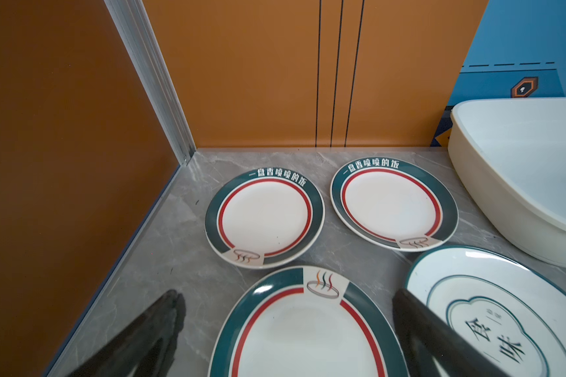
The red-ringed plate @ (303, 331) right of the gripper? yep
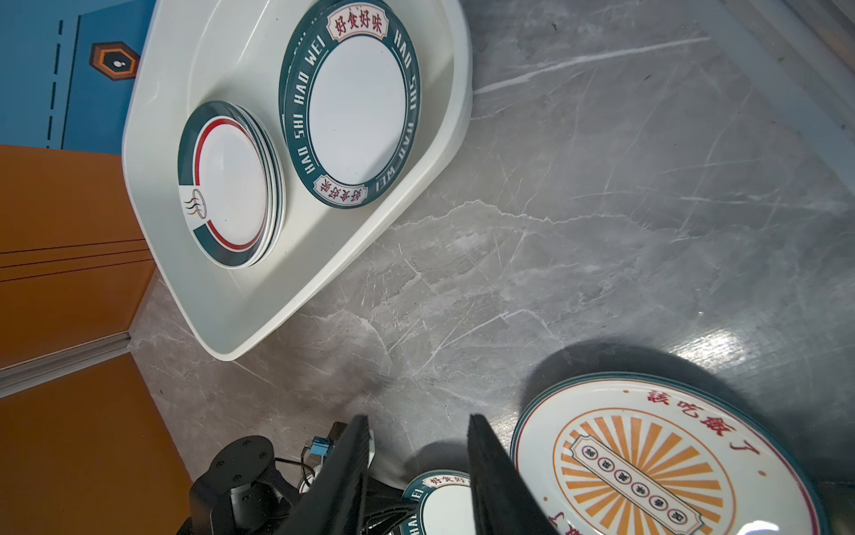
The white plastic bin @ (241, 324) right of the gripper? nope
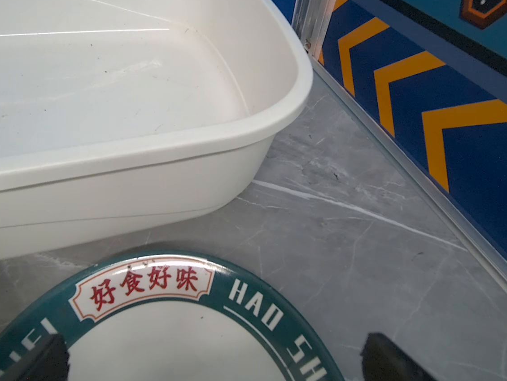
The bin @ (54, 167) right of the gripper? nope
